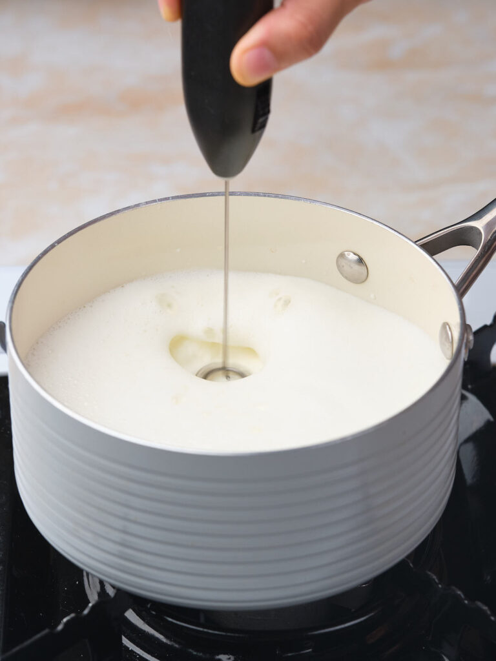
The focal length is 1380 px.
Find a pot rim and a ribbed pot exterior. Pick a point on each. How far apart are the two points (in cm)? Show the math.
Pot rim: at (210, 452), depth ≈ 48.1 cm
Ribbed pot exterior: at (235, 494), depth ≈ 49.2 cm
Difference in the image plane ≈ 1.8 cm
Depth difference = 49.2 - 48.1 = 1.1 cm
Straight-line distance = √(difference in the image plane² + depth difference²) = √(1.8² + 1.1²) = 2.1 cm
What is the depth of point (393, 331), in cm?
65.7
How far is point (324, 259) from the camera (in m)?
0.68
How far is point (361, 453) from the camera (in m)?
0.50
